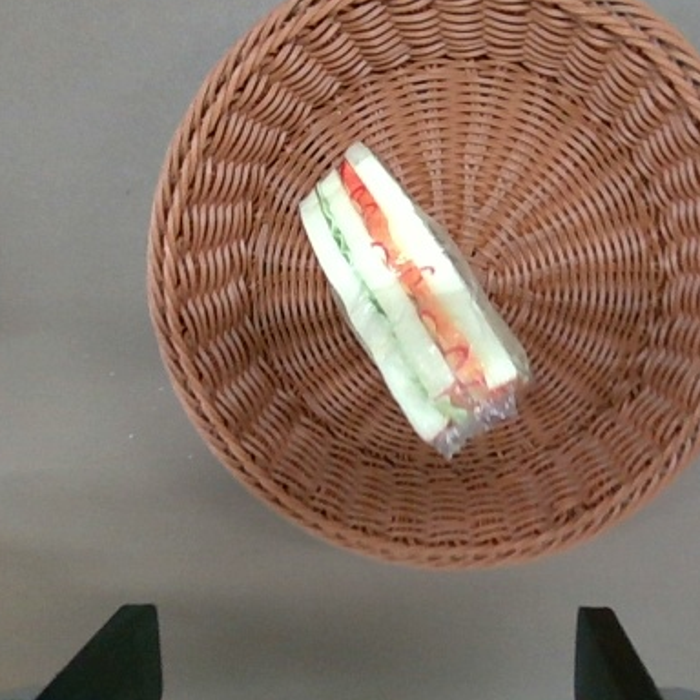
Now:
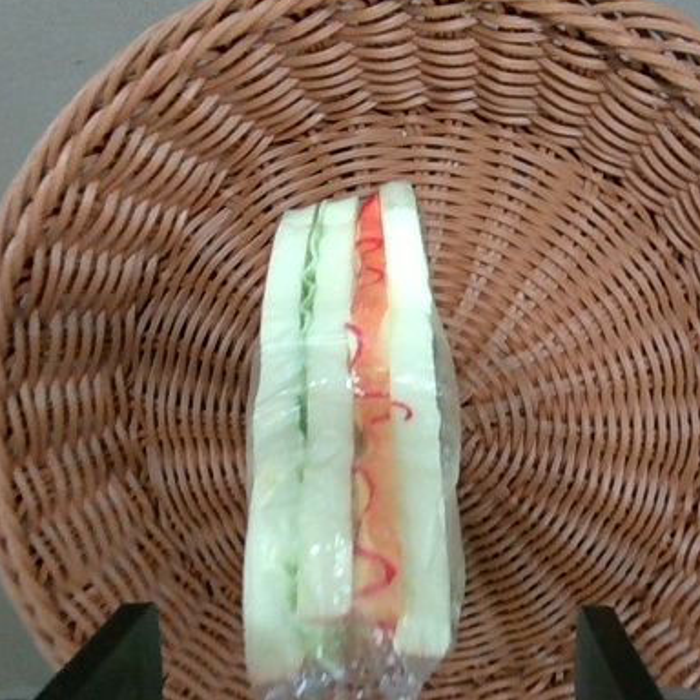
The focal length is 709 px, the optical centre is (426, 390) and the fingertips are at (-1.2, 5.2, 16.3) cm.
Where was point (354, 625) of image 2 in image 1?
[461, 385]
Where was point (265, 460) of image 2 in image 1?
[371, 337]
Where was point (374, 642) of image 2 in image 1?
[475, 387]
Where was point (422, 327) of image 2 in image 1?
[413, 219]
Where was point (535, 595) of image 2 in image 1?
[558, 390]
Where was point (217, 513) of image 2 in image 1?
[366, 410]
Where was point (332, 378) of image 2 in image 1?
[381, 276]
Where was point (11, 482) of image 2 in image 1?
[243, 448]
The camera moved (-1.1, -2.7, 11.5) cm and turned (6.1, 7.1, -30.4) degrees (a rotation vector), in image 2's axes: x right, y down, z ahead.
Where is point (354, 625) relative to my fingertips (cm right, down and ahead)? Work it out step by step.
Match in image 1: (461, 385)
Lens distortion: small
With the camera's turn undone = (461, 385) rotated by (-6.1, -7.1, 30.4) degrees = (355, 453)
Parallax in y = 453 − 625 = -172 px
Pixels from centre = 453 − 390 = 63 px
Depth = (focal length × move down − pixels from centre × move ahead) / parallax = (709 × (-2.7) − 63 × 11.5) / (-172) = (-1914.3 − 724.5) / (-172) = -2638.8 / (-172) = 15.3 cm
Right of the camera = (x − centre x) × depth / focal length = (354 − 426) × 15.3 / 709 = -1.6 cm
Down from the camera = (y − centre y) × depth / focal length = (625 − 390) × 15.3 / 709 = 5.1 cm
Offset = (right, down, depth) − fingertips = (-1.6, 5.1, 15.3) − (-1.2, 5.2, 16.3) = (-0.4, -0.1, -1.0) cm
Would the fingertips close on that exact spot? yes
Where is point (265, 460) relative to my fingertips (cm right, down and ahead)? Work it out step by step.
Match in image 1: (371, 337)
Lens distortion: small
With the camera's turn undone = (371, 337) rotated by (-6.1, -7.1, 30.4) degrees = (301, 365)
Parallax in y = 365 − 460 = -95 px
Pixels from centre = 365 − 390 = -25 px
Depth = (focal length × move down − pixels from centre × move ahead) / parallax = (709 × (-2.7) − (-25) × 11.5) / (-95) = (-1914.3 − (-287.5)) / (-95) = -1626.8 / (-95) = 17.1 cm
Right of the camera = (x − centre x) × depth / focal length = (265 − 426) × 17.1 / 709 = -3.9 cm
Down from the camera = (y − centre y) × depth / focal length = (460 − 390) × 17.1 / 709 = 1.7 cm
Offset = (right, down, depth) − fingertips = (-3.9, 1.7, 17.1) − (-1.2, 5.2, 16.3) = (-2.7, -3.5, 0.8) cm
Would the fingertips close on that exact spot? no
